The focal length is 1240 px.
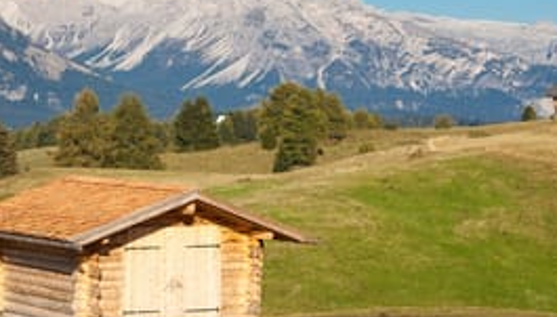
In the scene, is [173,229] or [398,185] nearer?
[173,229]

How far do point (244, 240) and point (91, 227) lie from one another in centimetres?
653

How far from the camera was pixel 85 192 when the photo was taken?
159ft

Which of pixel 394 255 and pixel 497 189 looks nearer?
pixel 394 255

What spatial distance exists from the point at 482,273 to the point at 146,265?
2301 cm

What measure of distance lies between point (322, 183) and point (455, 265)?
50.6 feet

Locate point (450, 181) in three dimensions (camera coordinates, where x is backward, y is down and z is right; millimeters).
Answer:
(-76350, 1445, 10636)

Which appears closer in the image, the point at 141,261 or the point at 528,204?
the point at 141,261

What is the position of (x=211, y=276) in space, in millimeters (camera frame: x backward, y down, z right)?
(-46203, 4310, -2442)

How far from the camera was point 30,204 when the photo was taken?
4882 cm

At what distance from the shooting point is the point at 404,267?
61783 mm

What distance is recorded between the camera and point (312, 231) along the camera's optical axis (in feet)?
210

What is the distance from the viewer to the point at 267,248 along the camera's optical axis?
208ft

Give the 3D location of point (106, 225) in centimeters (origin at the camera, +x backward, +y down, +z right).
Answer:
(-4271, 226, -579)

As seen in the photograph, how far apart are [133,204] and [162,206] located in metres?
1.46

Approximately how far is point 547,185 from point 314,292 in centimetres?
2409

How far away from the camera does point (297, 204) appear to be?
70.0 meters

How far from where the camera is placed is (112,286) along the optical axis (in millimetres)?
44215

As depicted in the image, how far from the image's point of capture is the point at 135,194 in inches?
1816

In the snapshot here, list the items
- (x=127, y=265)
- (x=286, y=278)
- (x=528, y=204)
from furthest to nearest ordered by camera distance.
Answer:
1. (x=528, y=204)
2. (x=286, y=278)
3. (x=127, y=265)

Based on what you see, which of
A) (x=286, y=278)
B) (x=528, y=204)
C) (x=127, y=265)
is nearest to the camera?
(x=127, y=265)

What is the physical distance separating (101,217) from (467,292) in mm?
22280

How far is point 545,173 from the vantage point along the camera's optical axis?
256 ft
